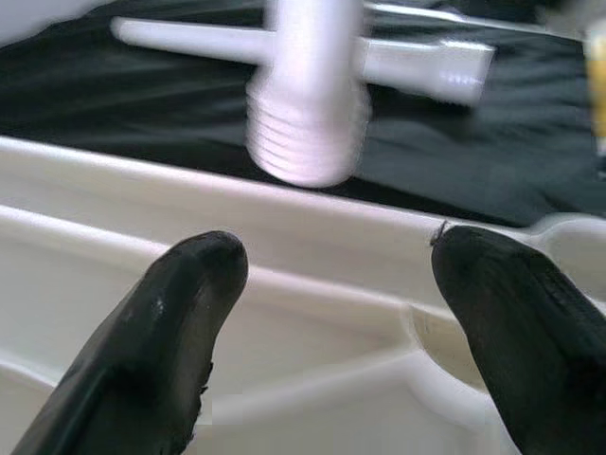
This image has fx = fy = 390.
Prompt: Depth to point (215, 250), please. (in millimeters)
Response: Approx. 85 mm.

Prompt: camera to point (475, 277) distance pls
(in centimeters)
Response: Approx. 8.2 cm.

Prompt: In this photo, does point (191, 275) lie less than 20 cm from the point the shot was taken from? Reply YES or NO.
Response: YES.

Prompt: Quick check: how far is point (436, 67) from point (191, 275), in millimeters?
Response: Approx. 309 mm.

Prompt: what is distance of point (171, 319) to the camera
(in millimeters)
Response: Approx. 63 mm.

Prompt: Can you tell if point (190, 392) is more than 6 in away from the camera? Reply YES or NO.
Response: NO.

